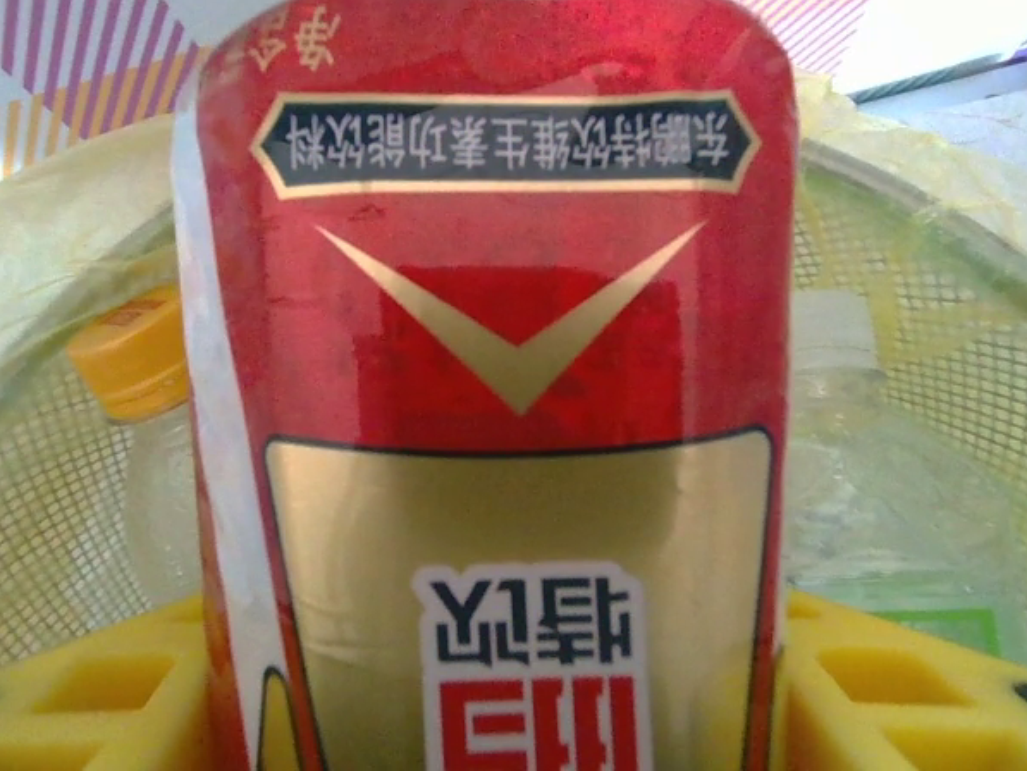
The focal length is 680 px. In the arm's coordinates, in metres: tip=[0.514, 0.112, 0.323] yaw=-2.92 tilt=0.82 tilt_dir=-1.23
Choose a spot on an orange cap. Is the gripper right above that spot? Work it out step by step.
Orange cap: pixel (128, 360)
Where the gripper would land: (494, 615)
Offset right in the image ≈ -0.078 m
Offset up in the image ≈ 0.049 m
Image right, in the arm's axes = (cos(yaw), sin(yaw)) = (cos(-2.92), sin(-2.92)) = (-0.976, -0.220)
Image up, in the arm's axes = (-sin(yaw), cos(yaw)) = (0.220, -0.976)
Move = offset right × image right + offset up × image up = -0.078 × (-0.976, -0.220) + 0.049 × (0.220, -0.976) = (0.087, -0.031) m
Target = tip + move = (0.514, 0.112) + (0.087, -0.031) = (0.601, 0.081) m
Distance to move = √(0.087² + (-0.031)²) = 0.092 m
Lined up (within 0.02 m)? 0.092 ≥ 0.02, so no
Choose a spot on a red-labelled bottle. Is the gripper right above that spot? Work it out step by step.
Red-labelled bottle: pixel (492, 377)
Where the gripper would land: (494, 615)
Offset right in the image ≈ 0.005 m
Offset up in the image ≈ 0.019 m
Image right, in the arm's axes = (cos(yaw), sin(yaw)) = (cos(-2.92), sin(-2.92)) = (-0.976, -0.220)
Image up, in the arm's axes = (-sin(yaw), cos(yaw)) = (0.220, -0.976)
Move = offset right × image right + offset up × image up = 0.005 × (-0.976, -0.220) + 0.019 × (0.220, -0.976) = (-0.001, -0.020) m
Target = tip + move = (0.514, 0.112) + (-0.001, -0.020) = (0.513, 0.092) m
Distance to move = √((-0.001)² + (-0.020)²) = 0.02002 m
Lined up (within 0.02 m)? 0.02002 ≥ 0.02, so no
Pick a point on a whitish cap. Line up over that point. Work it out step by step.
Whitish cap: pixel (836, 341)
Where the gripper would land: (494, 615)
Offset right in the image ≈ 0.070 m
Offset up in the image ≈ 0.055 m
Image right, in the arm's axes = (cos(yaw), sin(yaw)) = (cos(-2.92), sin(-2.92)) = (-0.976, -0.220)
Image up, in the arm's axes = (-sin(yaw), cos(yaw)) = (0.220, -0.976)
Move = offset right × image right + offset up × image up = 0.070 × (-0.976, -0.220) + 0.055 × (0.220, -0.976) = (-0.056, -0.069) m
Target = tip + move = (0.514, 0.112) + (-0.056, -0.069) = (0.458, 0.043) m
Distance to move = √((-0.056)² + (-0.069)²) = 0.089 m
Already lined up (within 0.02 m)? 0.089 ≥ 0.02, so no
